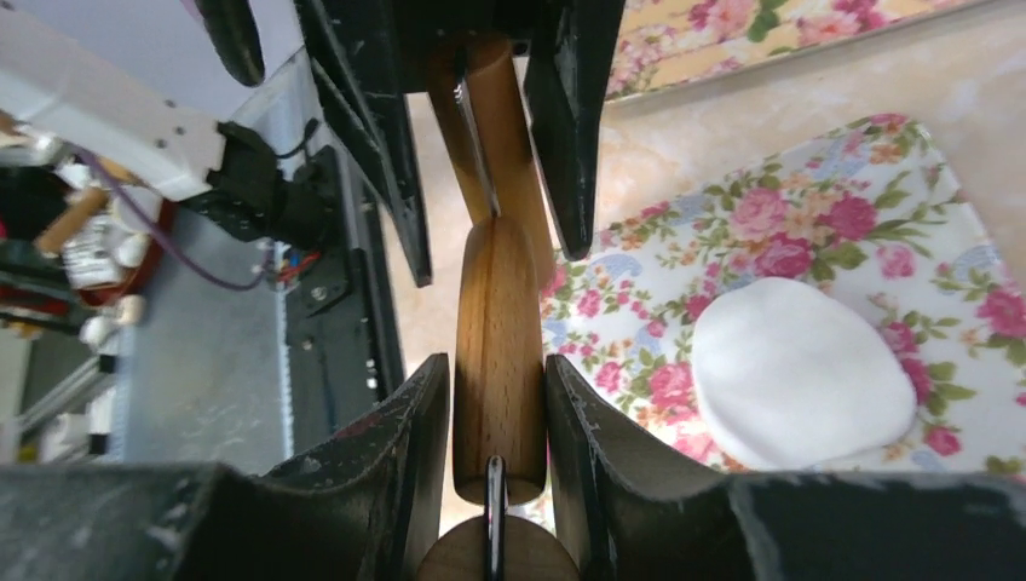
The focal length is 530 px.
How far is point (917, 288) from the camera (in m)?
0.267
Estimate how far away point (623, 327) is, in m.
0.349
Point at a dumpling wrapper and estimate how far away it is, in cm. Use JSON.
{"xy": [802, 386], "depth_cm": 27.6}
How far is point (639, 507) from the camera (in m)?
0.043
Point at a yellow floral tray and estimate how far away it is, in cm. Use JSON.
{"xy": [689, 41], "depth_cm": 37.7}
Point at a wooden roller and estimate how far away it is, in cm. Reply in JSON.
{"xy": [496, 390], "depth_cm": 13.0}
